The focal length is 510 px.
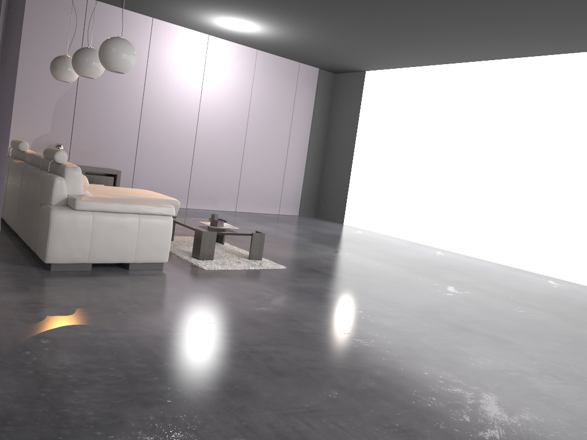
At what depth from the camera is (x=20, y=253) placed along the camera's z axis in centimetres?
401

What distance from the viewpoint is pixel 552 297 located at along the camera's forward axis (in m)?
5.35

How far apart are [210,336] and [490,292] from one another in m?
3.39

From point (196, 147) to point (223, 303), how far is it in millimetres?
5718

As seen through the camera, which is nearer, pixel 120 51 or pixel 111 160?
pixel 120 51

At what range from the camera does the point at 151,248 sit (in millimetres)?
4014

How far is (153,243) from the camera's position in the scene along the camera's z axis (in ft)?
13.2

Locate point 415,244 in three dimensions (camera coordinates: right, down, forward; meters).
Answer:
(2.00, 0.81, 8.32)

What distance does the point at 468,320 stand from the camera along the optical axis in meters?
3.88

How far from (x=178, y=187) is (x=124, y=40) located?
4652 mm

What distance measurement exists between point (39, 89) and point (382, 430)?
6951mm

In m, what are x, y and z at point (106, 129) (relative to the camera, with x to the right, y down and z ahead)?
(-2.87, -1.01, 7.82)

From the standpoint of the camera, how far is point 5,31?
1.94 m

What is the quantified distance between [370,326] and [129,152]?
19.2 ft

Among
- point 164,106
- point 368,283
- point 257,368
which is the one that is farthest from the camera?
point 164,106

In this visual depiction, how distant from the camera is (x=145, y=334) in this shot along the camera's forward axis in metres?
2.66

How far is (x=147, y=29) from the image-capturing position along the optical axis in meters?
8.00

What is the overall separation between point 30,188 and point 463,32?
5395 millimetres

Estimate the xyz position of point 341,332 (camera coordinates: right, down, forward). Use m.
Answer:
(0.30, 0.86, 3.17)

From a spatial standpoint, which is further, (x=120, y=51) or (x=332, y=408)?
(x=120, y=51)

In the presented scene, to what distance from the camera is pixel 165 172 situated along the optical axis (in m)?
8.49

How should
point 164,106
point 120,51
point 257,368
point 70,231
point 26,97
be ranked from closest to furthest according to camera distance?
point 257,368 → point 70,231 → point 120,51 → point 26,97 → point 164,106

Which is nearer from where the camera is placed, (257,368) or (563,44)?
(257,368)
